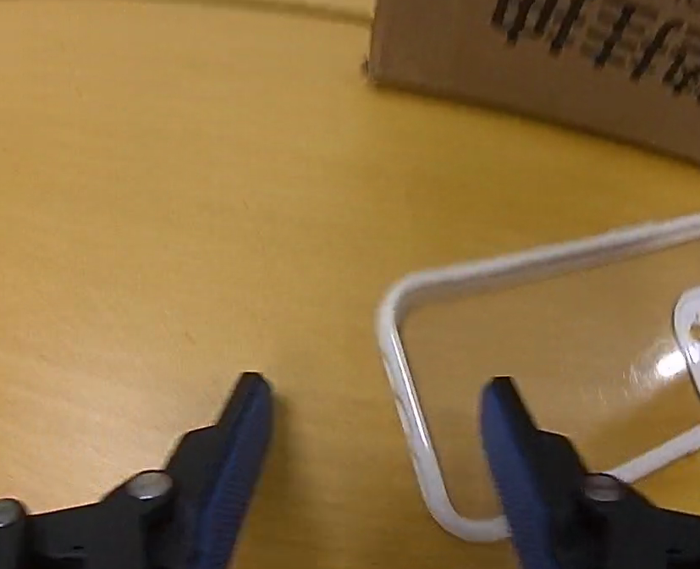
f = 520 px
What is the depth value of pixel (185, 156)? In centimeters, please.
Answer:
The camera is 16.9 centimeters from pixel (185, 156).
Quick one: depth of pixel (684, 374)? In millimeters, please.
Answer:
The depth is 149 millimeters.
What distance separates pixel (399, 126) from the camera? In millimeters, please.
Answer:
Roughly 183 millimeters from the viewpoint.
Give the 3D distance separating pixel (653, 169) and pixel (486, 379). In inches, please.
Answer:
About 4.9 inches, straight-line.
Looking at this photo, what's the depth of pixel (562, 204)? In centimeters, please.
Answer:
17.6 centimeters from the camera.
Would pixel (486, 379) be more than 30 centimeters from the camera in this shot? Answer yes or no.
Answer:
no
